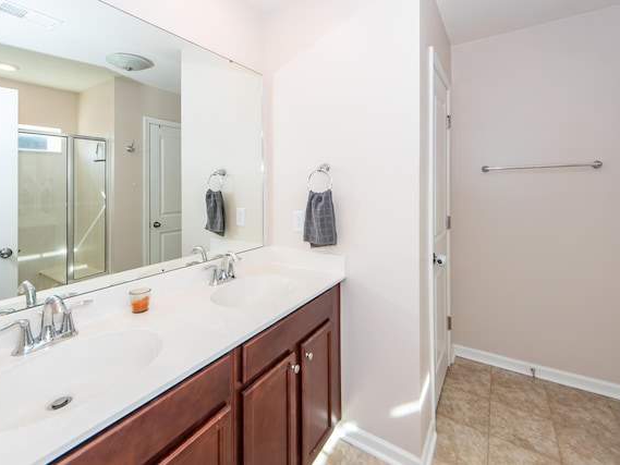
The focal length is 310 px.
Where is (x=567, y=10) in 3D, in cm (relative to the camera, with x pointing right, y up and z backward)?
(149, 129, -179)

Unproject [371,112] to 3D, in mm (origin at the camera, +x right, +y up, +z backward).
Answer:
(287, 563, -1461)

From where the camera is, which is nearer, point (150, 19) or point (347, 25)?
point (150, 19)

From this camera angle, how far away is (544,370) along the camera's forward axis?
6.82 feet

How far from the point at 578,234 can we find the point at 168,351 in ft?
7.73

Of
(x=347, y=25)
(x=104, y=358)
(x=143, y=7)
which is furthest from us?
(x=347, y=25)

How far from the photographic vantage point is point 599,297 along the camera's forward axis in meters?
1.91

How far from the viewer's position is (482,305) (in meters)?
2.28

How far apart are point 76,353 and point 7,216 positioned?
0.47 m

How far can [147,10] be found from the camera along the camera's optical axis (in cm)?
126

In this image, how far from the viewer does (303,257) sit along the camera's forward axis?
5.71 feet

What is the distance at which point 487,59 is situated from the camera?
2114mm

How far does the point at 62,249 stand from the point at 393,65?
58.7 inches

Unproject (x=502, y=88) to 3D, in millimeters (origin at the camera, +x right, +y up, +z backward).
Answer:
(1305, 972, -2089)

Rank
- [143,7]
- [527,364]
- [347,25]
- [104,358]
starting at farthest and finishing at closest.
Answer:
[527,364]
[347,25]
[143,7]
[104,358]

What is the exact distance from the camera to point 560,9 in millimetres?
1777

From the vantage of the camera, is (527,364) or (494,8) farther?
(527,364)

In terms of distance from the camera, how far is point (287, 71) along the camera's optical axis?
1739 mm

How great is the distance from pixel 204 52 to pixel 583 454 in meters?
2.66

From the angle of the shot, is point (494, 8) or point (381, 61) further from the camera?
point (494, 8)

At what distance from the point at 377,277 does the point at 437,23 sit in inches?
57.3

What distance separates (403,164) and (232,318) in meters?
0.96

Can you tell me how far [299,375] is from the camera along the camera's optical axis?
1265 millimetres
